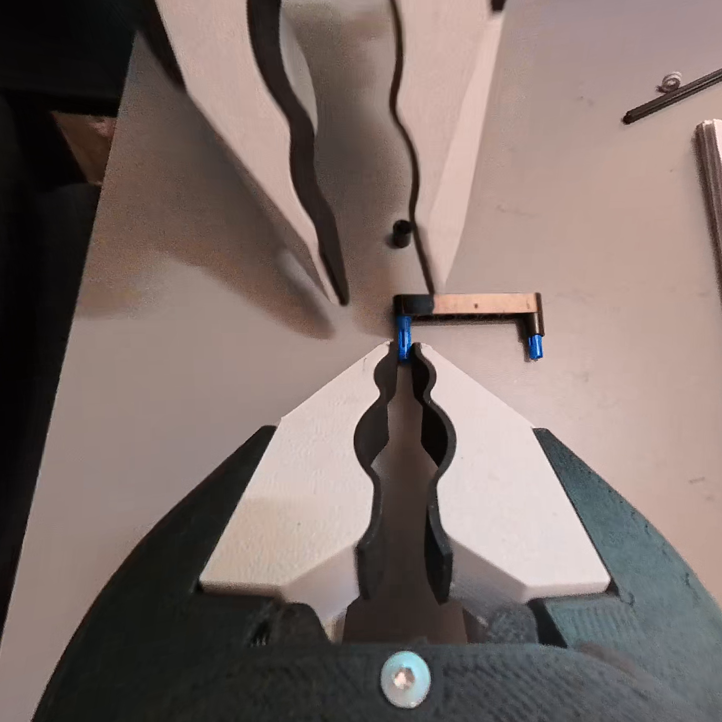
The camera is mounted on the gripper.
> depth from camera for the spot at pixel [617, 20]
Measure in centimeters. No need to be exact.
21 centimeters
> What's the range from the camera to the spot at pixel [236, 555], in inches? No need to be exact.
3 inches
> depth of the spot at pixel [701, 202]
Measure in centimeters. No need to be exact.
17 centimeters
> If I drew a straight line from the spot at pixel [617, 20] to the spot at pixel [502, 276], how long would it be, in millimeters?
157 millimeters
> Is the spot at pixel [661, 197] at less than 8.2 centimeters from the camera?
nope
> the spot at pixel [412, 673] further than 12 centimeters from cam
nope
